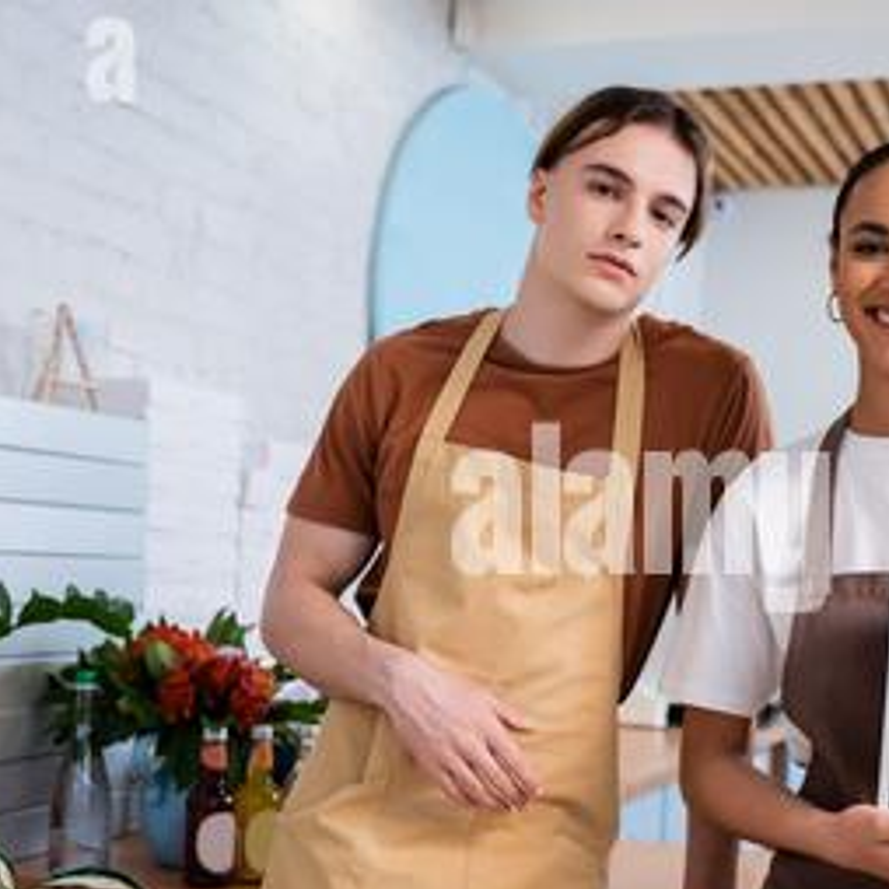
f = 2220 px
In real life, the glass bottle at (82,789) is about 0.24 m long.
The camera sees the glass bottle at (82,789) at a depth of 2.72 m.
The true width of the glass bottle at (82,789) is 0.06 m.
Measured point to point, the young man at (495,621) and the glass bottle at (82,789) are 0.82 m apart.
